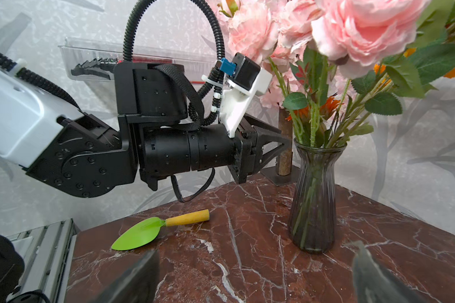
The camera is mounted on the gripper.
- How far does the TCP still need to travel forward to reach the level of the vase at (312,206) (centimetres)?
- 23.5cm.
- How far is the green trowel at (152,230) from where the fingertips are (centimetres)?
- 43.0cm.
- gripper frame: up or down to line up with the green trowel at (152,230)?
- Down.
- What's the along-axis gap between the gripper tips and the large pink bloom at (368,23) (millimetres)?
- 105mm.
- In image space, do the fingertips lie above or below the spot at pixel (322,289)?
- Above.
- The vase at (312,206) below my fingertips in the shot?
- No.
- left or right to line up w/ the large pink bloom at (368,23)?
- Right.
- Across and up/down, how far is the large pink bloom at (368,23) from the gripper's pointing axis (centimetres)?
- Right 8.2cm and up 10.0cm.
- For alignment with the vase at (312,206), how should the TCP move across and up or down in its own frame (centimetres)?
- Right 11.2cm and down 18.4cm.
